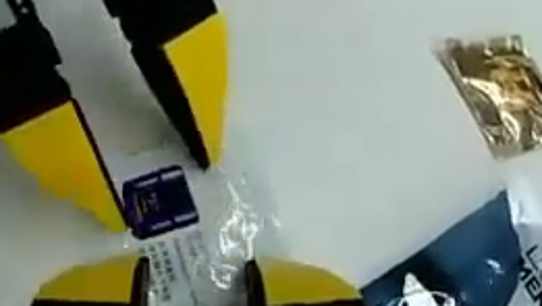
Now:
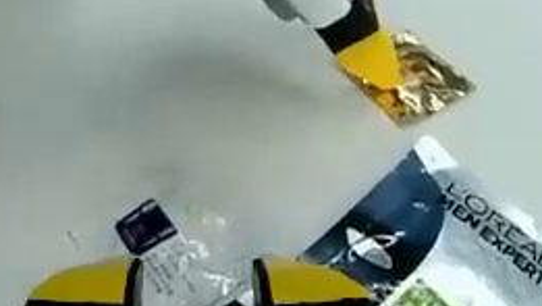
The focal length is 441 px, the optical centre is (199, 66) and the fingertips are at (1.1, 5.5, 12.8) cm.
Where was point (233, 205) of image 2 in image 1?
[280, 202]
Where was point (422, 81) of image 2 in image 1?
[526, 105]
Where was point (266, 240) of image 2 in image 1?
[305, 255]
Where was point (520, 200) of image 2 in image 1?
out of view
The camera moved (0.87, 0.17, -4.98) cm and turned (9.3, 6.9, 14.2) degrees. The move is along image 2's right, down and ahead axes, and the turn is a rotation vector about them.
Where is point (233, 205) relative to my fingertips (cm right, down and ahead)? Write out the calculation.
Match in image 1: (280, 202)
Lens distortion: small
Corrected for the turn = (280, 202) rotated by (-9.3, -6.9, -14.2) degrees = (271, 262)
Shift in y = 262 - 205 = 57 px
Pixels from centre = 262 - 66 = 196 px
Depth = (focal length * move down - pixels from centre * move ahead) / shift = (441 * 0.17 - 196 * (-4.98)) / 57 = (74.97 - (-976.08)) / 57 = 1051.05 / 57 = 18.4 cm
Right of the camera ~ 1.5 cm
Down from the camera ~ 6.0 cm
From the fingertips = (right, down, depth) - fingertips = (1.5, 6.0, 18.4) - (1.1, 5.5, 12.8) = (0.4, 0.5, 5.6) cm
Between the fingers? no
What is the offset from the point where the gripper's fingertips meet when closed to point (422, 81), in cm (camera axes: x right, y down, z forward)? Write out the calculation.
Match in image 1: (526, 105)
Lens distortion: too large to triangulate
Depth by eye ~ 22.9 cm
Right of the camera ~ 12.8 cm
Down from the camera ~ 0.9 cm
From the fingertips = (right, down, depth) - fingertips = (12.8, 0.9, 22.9) - (1.1, 5.5, 12.8) = (11.7, -4.6, 10.1) cm
Between the fingers? no
